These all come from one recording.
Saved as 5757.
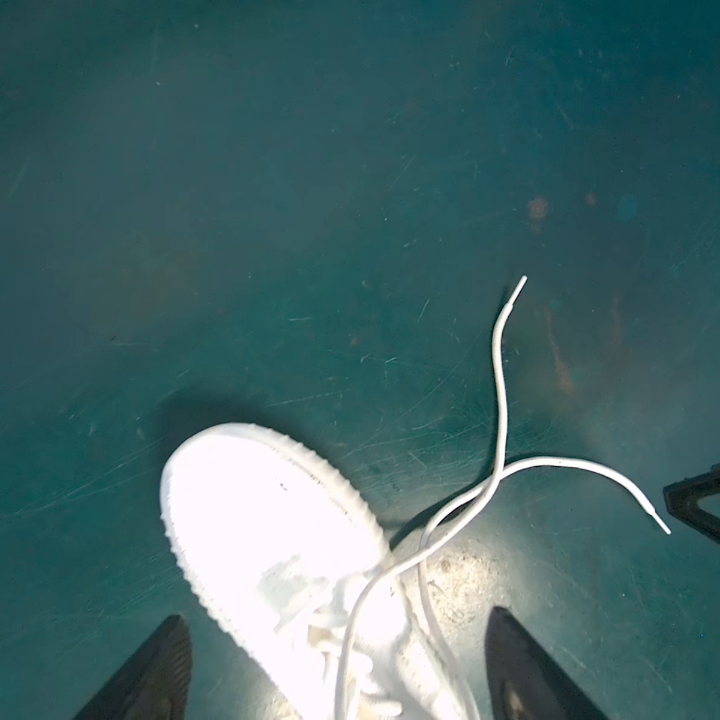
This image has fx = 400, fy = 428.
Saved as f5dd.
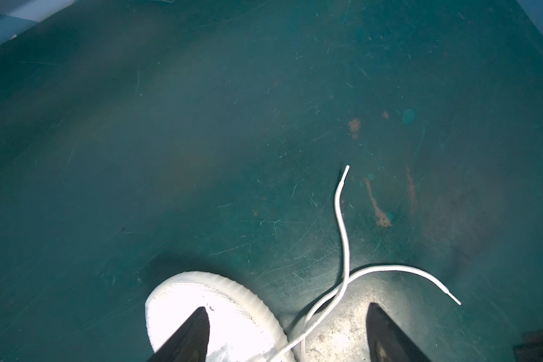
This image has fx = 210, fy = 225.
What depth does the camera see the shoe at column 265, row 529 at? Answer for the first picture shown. I'd say 0.198 m.
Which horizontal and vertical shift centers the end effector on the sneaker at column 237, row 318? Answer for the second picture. Needs 0.042 m left and 0.093 m down to point at the sneaker at column 237, row 318.
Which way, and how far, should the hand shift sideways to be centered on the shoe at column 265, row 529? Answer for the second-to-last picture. 0.032 m left to line up with the shoe at column 265, row 529.
